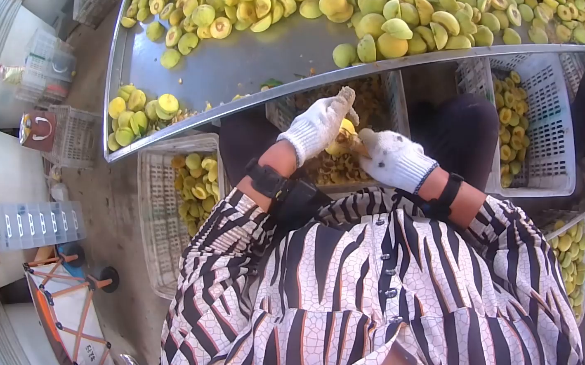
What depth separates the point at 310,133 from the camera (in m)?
0.338

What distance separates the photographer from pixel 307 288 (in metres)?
0.240

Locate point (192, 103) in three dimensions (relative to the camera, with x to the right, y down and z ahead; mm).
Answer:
(-252, -189, 572)

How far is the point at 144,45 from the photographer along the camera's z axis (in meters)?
0.635

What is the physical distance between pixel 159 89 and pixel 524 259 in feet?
2.799

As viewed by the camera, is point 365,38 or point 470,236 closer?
point 470,236

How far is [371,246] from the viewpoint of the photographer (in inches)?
12.09

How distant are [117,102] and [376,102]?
2.669 ft

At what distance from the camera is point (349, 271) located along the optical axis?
0.243 m

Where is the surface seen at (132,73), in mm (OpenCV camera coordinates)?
(-521, -329, 636)

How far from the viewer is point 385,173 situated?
0.354 metres

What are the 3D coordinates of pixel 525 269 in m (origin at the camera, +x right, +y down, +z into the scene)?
(0.282, 0.117, 0.199)

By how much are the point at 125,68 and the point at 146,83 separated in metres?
0.168

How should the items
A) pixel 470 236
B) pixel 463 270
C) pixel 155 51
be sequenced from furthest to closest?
pixel 155 51
pixel 470 236
pixel 463 270

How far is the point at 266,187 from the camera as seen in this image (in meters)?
0.348

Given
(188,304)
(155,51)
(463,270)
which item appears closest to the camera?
(463,270)

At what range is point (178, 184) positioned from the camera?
0.950 meters

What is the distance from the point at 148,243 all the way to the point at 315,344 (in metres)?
0.805

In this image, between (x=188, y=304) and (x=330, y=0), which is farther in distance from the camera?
(x=330, y=0)

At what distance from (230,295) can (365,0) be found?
22.05 inches

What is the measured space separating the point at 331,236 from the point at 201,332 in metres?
0.190

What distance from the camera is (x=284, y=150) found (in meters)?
0.344

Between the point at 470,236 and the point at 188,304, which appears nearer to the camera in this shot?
the point at 188,304
